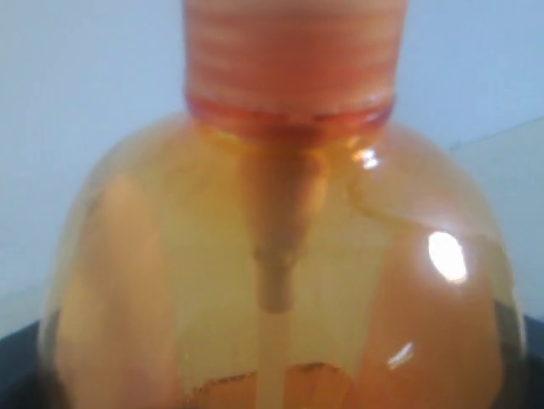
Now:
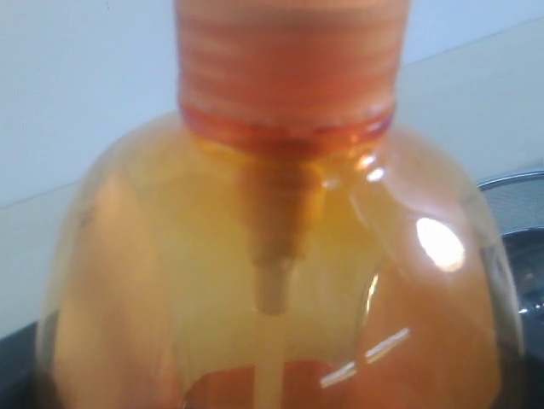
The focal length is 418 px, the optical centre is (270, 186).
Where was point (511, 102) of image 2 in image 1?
out of view
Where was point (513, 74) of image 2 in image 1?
out of view
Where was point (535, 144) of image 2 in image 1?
out of view
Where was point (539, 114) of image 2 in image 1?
out of view
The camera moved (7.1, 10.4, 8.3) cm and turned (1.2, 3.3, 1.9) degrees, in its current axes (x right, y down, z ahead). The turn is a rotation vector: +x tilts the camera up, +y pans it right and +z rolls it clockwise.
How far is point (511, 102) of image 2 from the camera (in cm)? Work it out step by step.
In image 1: out of view, so can't triangulate
Depth ≈ 46.1 cm
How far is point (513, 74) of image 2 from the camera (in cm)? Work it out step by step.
In image 1: out of view, so can't triangulate
Depth ≈ 50.9 cm
